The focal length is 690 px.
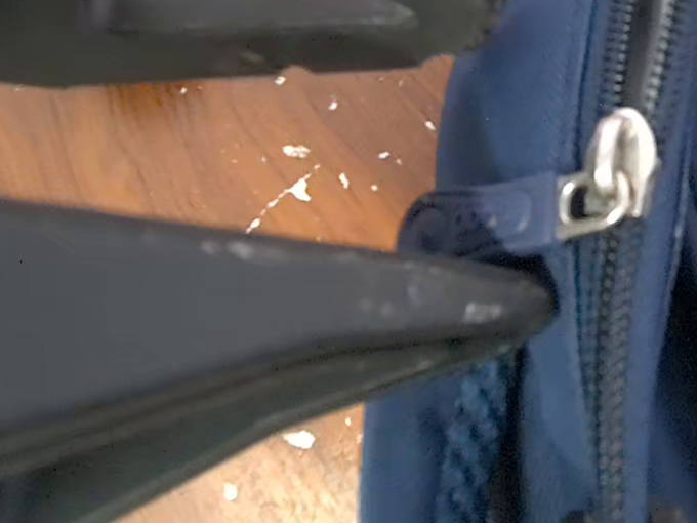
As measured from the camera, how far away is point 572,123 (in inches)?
3.86

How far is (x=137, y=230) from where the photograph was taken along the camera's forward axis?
0.07 metres

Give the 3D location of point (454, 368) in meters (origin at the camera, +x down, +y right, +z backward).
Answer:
(0.014, 0.015, -0.099)

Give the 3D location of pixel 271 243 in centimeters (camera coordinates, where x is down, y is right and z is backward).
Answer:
(-0.2, -0.7, -7.9)

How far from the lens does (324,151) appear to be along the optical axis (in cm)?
28.3

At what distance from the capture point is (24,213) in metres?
0.07

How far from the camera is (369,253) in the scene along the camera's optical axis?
8.6 centimetres

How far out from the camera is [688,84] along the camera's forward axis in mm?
90

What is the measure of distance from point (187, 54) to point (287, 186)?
16.1 cm

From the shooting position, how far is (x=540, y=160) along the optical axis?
0.10 meters

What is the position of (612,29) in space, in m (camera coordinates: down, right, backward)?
(-0.032, 0.039, -0.095)

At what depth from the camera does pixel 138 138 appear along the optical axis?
31.1 centimetres

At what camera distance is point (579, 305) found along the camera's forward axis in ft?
0.31

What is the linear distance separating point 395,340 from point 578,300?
0.091 ft
